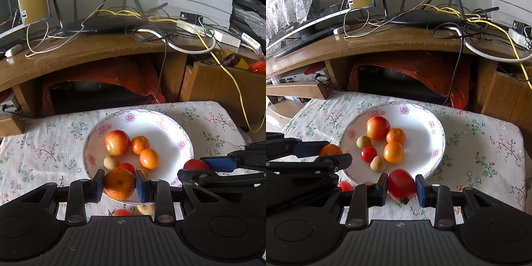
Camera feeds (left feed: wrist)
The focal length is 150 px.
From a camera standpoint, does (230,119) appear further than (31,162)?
Yes

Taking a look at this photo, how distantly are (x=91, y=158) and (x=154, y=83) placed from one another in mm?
331

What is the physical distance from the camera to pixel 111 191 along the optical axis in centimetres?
13.5

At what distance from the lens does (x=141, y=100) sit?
0.417 m

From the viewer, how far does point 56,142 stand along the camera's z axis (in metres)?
0.288

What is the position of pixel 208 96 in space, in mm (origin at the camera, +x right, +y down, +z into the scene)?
(204, -98, 367)

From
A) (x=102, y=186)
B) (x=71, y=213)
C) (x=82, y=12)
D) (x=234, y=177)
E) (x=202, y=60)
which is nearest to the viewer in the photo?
(x=71, y=213)

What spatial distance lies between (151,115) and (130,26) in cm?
25.1

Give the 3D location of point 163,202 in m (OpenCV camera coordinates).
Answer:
(0.017, 0.037, 0.076)

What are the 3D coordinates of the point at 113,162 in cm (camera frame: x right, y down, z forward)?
(-3.0, 4.5, 23.4)

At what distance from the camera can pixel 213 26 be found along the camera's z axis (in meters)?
0.432

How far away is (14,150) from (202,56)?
495 mm

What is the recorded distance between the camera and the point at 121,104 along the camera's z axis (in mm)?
406

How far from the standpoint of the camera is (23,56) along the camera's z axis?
0.955 feet

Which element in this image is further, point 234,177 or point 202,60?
point 202,60

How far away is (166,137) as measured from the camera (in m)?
0.286

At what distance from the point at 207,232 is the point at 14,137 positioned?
398 mm

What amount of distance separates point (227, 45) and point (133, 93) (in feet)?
1.257

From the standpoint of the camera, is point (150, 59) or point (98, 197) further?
point (150, 59)

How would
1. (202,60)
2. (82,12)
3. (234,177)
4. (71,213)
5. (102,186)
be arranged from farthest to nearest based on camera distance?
(82,12) → (202,60) → (102,186) → (234,177) → (71,213)

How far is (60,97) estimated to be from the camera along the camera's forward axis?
1.224 feet

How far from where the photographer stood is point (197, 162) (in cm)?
16.7

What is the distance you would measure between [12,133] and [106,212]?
289mm
